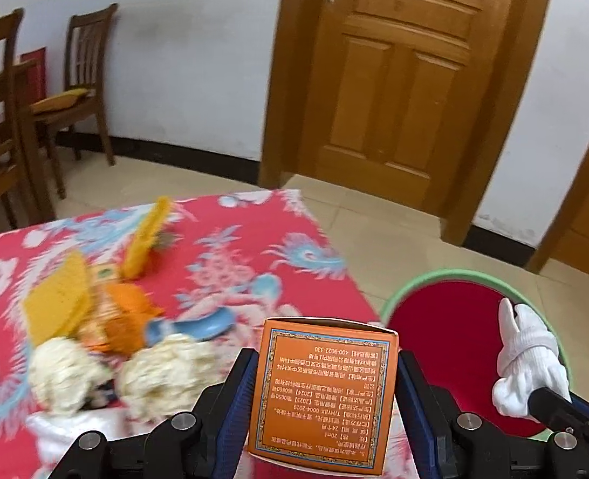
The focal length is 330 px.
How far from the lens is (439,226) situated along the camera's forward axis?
1.498 m

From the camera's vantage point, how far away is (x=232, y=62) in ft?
4.335

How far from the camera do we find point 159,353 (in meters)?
0.188

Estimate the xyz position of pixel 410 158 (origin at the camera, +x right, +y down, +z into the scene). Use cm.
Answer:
(54.0, -39.4, 148.1)

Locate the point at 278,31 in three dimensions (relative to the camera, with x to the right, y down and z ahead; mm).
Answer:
(-88, -845, 1161)

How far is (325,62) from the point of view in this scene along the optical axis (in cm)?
137.7

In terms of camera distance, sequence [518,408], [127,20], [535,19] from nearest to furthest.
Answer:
[518,408]
[535,19]
[127,20]

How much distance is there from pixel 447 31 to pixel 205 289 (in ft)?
4.674

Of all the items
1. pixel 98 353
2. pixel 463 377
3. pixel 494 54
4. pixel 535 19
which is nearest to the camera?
pixel 98 353

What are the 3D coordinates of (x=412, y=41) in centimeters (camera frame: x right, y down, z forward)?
(47.5, -86.6, 118.8)

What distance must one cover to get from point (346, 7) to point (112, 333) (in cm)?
151.6

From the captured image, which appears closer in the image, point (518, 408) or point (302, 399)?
point (302, 399)

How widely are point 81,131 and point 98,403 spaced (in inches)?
84.64

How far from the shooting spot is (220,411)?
0.076m

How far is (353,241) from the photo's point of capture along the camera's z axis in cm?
133.0

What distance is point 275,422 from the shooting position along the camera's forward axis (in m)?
0.091

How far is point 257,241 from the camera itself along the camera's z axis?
1.206ft

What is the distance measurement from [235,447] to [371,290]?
1090 mm

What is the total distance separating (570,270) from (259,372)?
6.453 ft

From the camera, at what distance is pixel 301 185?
5.407 ft

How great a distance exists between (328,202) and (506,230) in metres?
0.840

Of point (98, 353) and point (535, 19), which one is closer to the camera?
point (98, 353)

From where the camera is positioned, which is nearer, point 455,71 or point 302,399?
point 302,399
